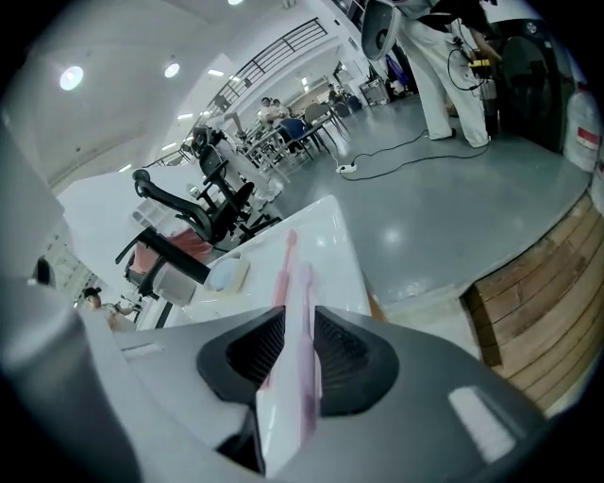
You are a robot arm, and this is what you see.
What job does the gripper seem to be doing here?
Handling a toothbrush

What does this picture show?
It shows a wide-angle view from a gripper working with toothbrushes at a white surface in a large indoor workspace.

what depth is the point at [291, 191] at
Approximately 6.0 ft

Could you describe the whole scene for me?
A gripper with dark ribbed fingers is over a white surface where slim pink and purple toothbrushes can be seen, with a small container nearby. Behind it is a large, bright room with a grey floor, black office chairs, tables and a railing higher up. A person in white trousers stands near a cable on the floor, and a few other people are further back.

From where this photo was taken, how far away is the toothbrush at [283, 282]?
Approximately 0.5 ft

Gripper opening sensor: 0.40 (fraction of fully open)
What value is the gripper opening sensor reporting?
0.40 of fully open

